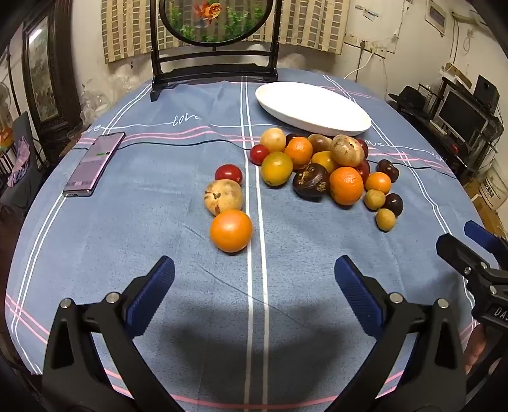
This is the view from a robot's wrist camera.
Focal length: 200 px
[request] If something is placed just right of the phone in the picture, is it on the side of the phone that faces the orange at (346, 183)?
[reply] yes
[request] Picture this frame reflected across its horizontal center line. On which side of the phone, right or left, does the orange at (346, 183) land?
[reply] right
